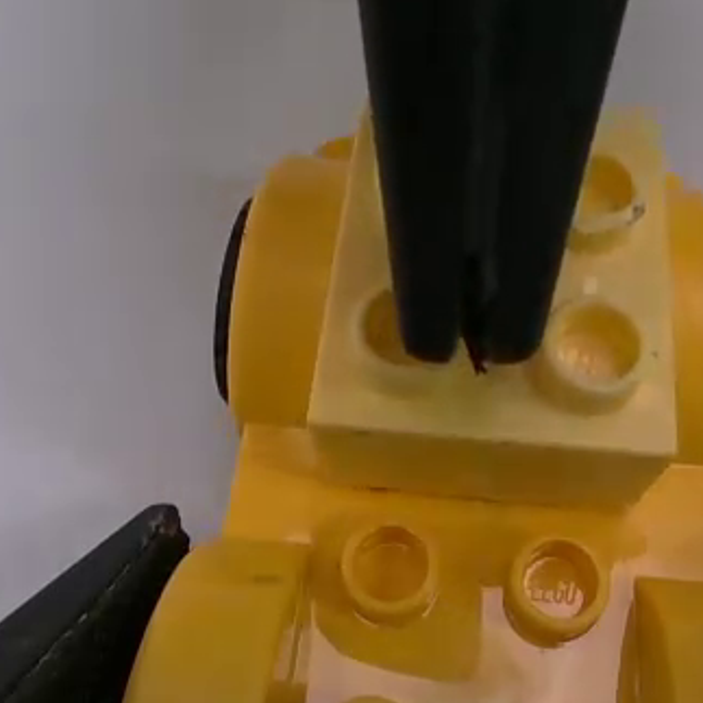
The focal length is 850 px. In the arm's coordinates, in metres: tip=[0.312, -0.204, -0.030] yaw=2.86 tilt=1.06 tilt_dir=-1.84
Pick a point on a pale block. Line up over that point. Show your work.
Pale block: pixel (492, 466)
Spot straight below the gripper: (445, 557)
Gap right in the picture ≈ 0.005 m
Gap up in the picture ≈ 0.001 m
Picture right, in the arm's axes = (cos(yaw), sin(yaw)) = (cos(2.86), sin(2.86)) = (-0.961, 0.278)
Picture up, in the arm's axes = (-sin(yaw), cos(yaw)) = (-0.278, -0.961)
Move = gap right · picture right + gap up · picture up = 0.005 · (-0.961, 0.278) + 0.001 · (-0.278, -0.961) = (-0.005, 0.000) m
New position = tip + move = (0.312, -0.204) + (-0.005, 0.000) = (0.307, -0.204) m
Length of the move = √((-0.005)² + 0.000²) = 0.005 m
Lined up before the move (within 0.02 m)? 0.005 < 0.02, so yes
